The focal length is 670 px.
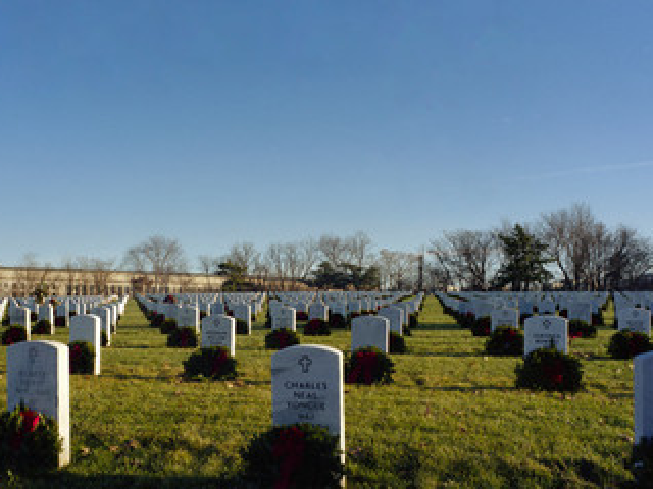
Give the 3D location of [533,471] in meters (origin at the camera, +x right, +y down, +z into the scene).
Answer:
(1.73, 1.95, 6.03)

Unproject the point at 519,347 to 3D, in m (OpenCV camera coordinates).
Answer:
(4.25, 2.33, 15.85)

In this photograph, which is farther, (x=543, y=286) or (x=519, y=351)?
(x=543, y=286)

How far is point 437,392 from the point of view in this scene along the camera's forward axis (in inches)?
398

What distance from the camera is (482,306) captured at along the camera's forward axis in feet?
84.2

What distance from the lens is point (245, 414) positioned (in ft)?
26.2

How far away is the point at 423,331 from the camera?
23.5m

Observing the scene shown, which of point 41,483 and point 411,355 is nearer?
point 41,483

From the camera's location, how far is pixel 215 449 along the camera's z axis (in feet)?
21.1

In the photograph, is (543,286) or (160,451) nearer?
(160,451)

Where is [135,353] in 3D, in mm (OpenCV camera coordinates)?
(-4620, 2636, 15644)

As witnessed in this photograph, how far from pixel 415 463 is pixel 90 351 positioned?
25.2 ft

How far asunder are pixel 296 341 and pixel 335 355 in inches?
404

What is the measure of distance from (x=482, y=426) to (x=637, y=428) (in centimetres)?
204

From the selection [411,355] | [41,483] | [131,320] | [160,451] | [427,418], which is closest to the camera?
[41,483]

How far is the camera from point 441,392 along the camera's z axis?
10161mm

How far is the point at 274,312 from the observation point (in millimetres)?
21204

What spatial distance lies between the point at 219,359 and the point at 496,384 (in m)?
4.55

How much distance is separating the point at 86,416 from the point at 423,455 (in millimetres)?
3932

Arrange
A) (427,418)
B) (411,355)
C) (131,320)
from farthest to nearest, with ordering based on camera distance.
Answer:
(131,320) > (411,355) > (427,418)

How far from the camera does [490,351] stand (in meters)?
15.9

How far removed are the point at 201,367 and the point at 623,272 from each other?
7725cm

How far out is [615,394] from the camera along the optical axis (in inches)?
407
